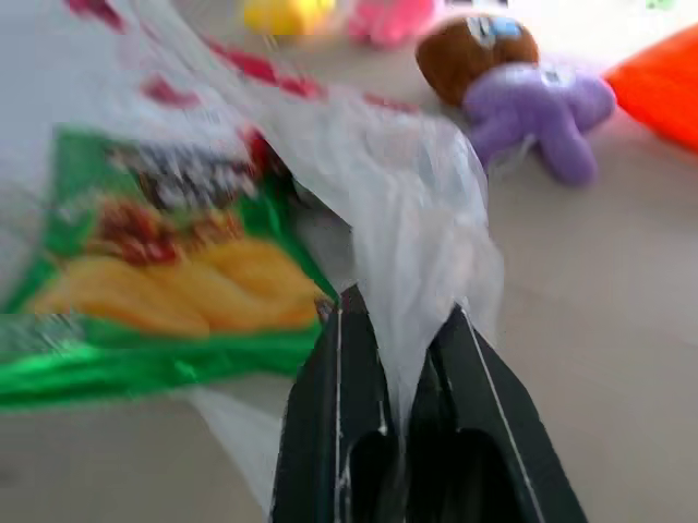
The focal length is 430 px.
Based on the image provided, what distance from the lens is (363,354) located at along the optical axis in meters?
0.062

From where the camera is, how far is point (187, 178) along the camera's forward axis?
0.186 metres

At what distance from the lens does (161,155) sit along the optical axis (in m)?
0.188

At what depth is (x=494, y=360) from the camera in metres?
0.063

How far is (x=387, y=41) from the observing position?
383 millimetres

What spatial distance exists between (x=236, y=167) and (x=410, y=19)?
26.9 centimetres

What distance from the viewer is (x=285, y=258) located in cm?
17.4

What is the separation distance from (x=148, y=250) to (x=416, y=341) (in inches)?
4.98

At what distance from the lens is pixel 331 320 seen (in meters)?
0.070

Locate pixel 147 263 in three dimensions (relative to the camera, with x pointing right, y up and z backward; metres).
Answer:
(-0.070, -0.001, -0.155)

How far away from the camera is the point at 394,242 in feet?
0.257

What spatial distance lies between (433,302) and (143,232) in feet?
0.436

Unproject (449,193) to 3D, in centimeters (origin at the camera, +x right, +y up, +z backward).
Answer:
(2.9, 1.8, -11.6)

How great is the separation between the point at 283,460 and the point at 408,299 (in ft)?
0.099

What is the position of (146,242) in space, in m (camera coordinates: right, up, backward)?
(-0.074, 0.007, -0.161)

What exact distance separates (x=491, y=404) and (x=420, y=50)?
11.96 inches

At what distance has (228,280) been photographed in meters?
0.157

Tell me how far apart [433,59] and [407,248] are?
0.268m
